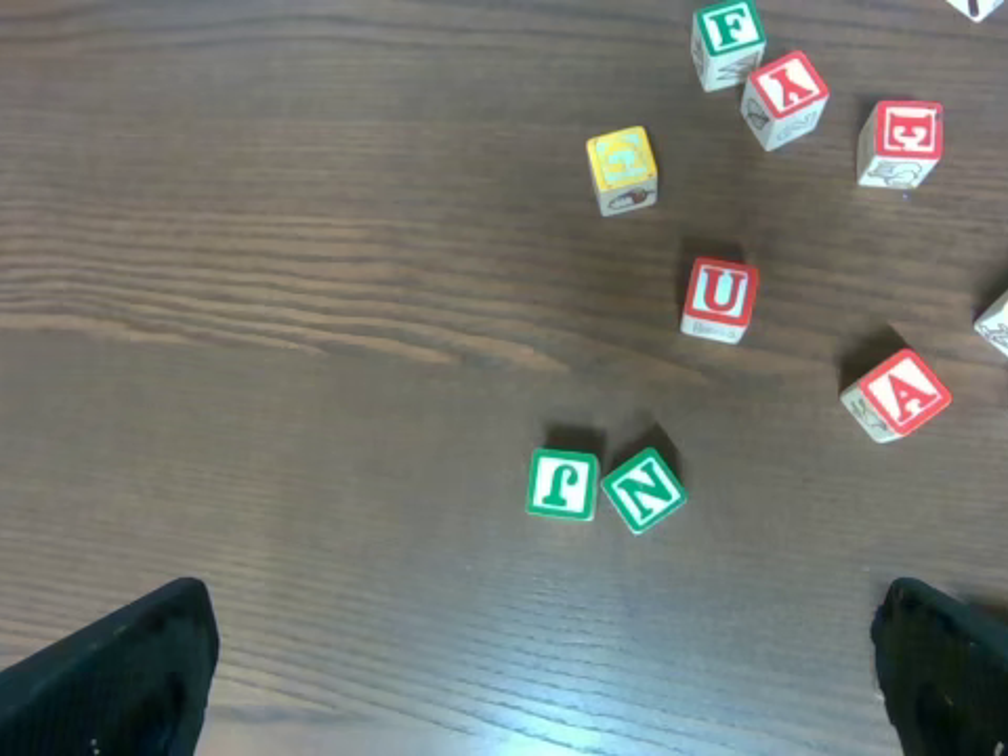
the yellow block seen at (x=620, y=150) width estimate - 0.029 m
